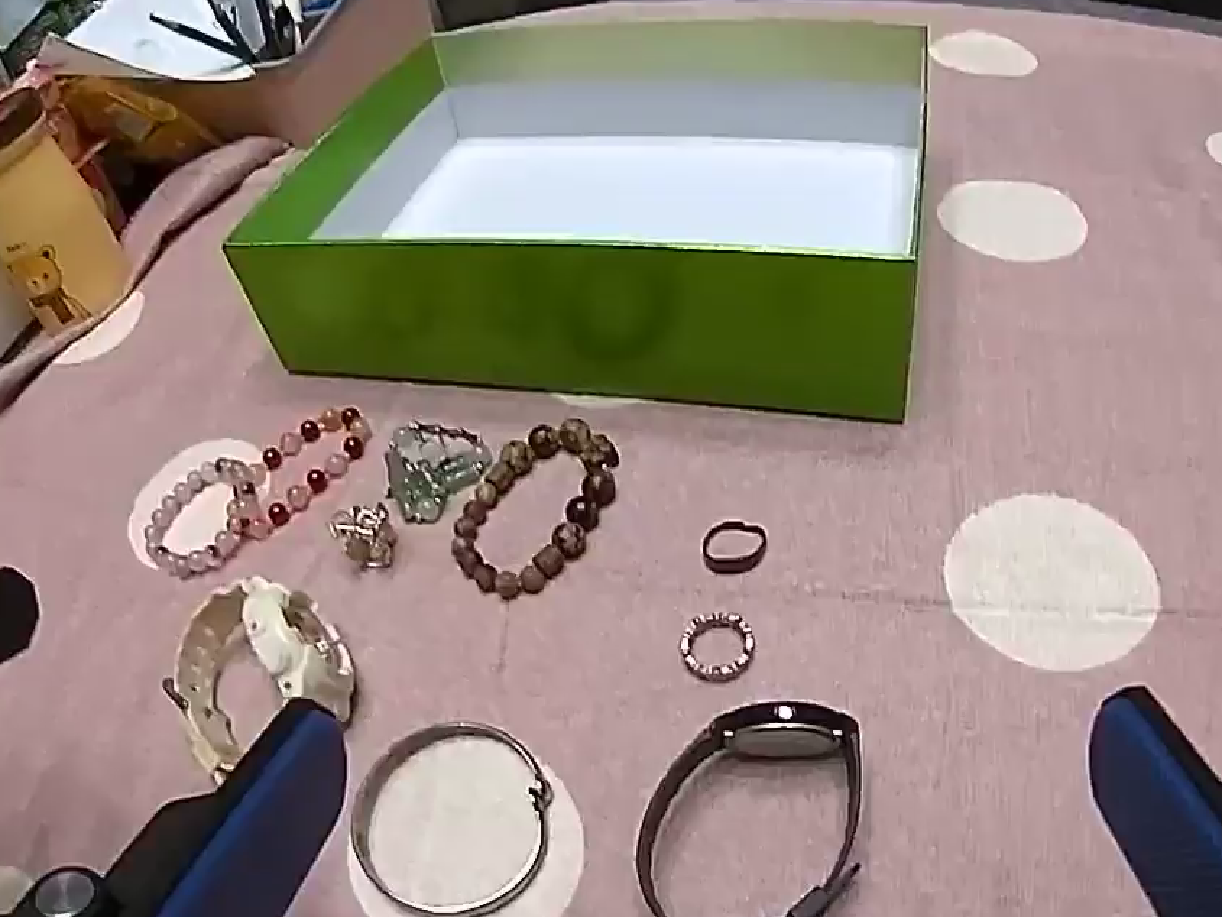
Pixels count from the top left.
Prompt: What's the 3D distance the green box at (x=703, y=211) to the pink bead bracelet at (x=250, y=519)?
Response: 25.2 cm

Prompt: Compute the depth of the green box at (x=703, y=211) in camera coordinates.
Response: 42.4 cm

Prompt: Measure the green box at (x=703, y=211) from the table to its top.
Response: 7.4 cm

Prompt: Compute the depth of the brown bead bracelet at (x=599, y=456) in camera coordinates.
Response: 31.6 cm

